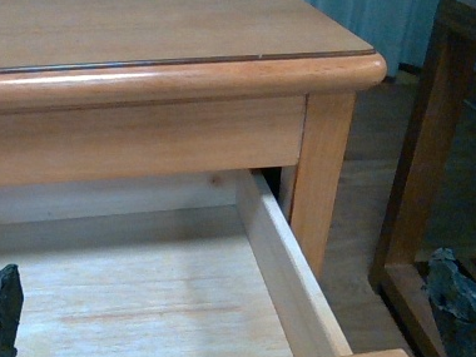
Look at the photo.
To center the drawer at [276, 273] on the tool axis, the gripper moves 6.9 cm to the right and 19.6 cm down.
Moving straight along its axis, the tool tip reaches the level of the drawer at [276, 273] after 21.8 cm.
